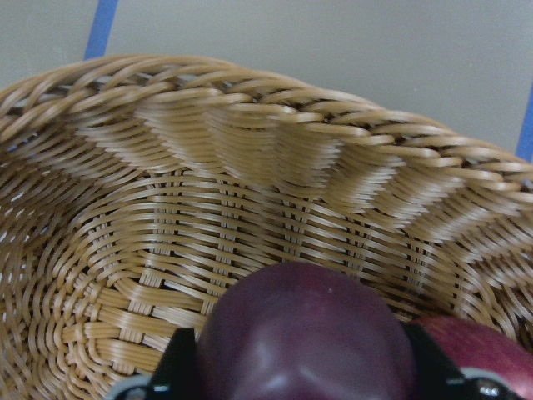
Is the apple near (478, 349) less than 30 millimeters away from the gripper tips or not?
No.
